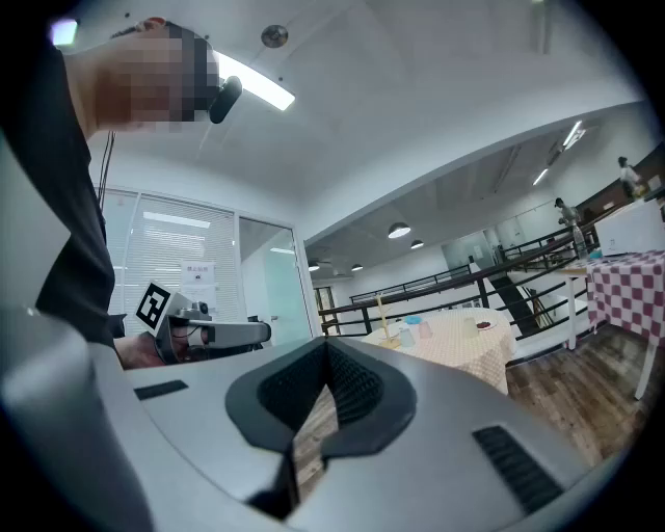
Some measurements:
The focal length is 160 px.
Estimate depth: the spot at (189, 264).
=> ~4.0 feet
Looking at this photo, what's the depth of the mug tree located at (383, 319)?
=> ~3.1 feet
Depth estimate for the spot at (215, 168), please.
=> ~5.5 feet
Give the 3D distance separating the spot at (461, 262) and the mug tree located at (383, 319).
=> ~22.8 feet
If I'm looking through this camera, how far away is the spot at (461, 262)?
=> ~18.1 feet
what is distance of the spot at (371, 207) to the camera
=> ~6.5 feet
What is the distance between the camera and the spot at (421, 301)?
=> ~20.9 feet
